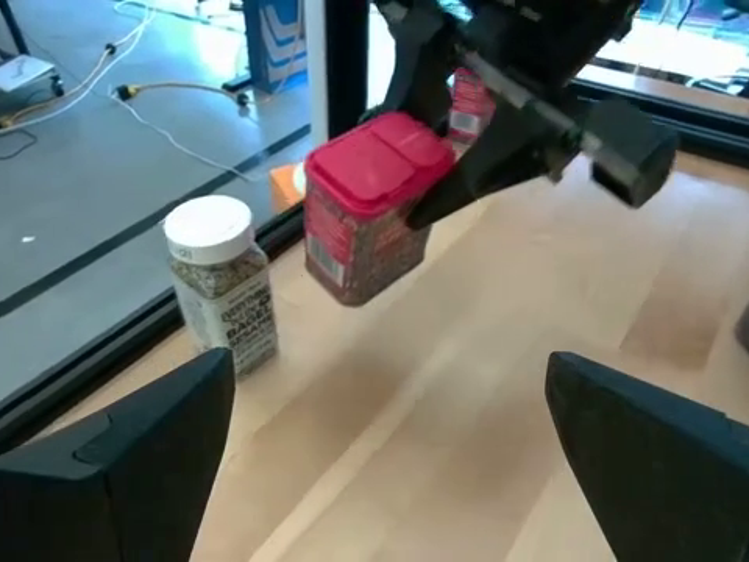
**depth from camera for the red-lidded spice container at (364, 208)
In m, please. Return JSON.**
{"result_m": 0.218}

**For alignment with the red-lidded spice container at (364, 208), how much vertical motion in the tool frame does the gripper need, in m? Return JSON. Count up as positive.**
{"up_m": 0.012}

